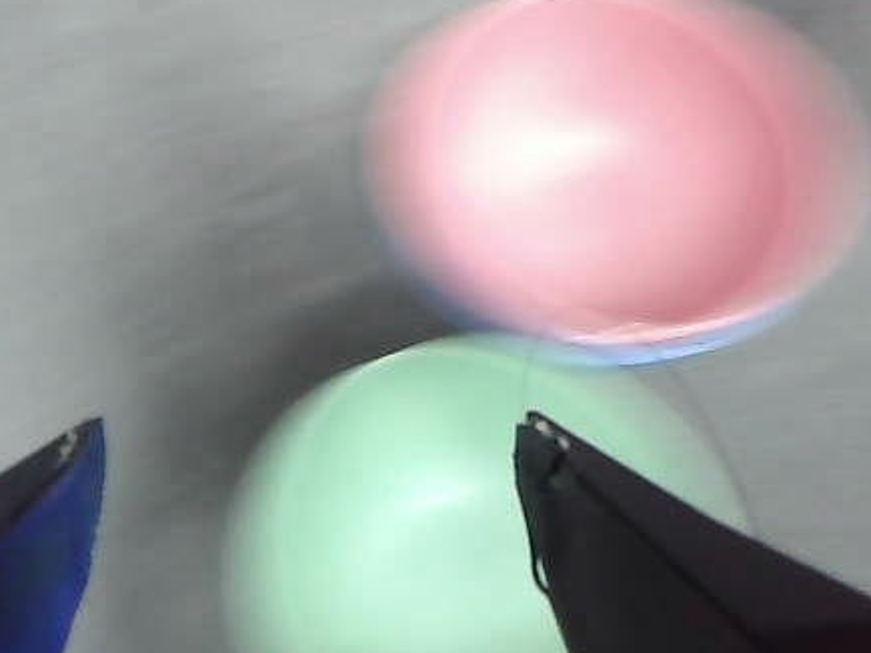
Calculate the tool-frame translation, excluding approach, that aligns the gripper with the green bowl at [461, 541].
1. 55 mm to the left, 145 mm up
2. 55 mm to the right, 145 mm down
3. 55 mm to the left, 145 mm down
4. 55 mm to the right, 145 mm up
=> 2.
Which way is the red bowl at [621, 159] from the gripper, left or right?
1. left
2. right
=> 2.
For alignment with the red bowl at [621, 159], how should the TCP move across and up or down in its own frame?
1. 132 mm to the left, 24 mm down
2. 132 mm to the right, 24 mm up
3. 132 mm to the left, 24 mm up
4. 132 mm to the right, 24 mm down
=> 4.
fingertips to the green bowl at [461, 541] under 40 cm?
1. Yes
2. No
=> 1.
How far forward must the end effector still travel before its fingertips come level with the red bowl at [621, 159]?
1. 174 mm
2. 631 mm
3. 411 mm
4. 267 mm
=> 4.
